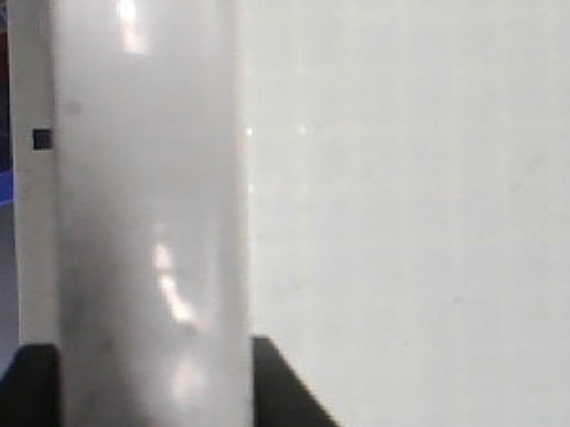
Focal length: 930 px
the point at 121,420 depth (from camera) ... 3.5 inches
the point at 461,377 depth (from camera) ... 12.3 inches
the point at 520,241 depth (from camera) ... 12.5 inches
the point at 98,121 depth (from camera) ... 3.5 inches
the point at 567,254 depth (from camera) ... 12.7 inches
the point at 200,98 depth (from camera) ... 3.6 inches
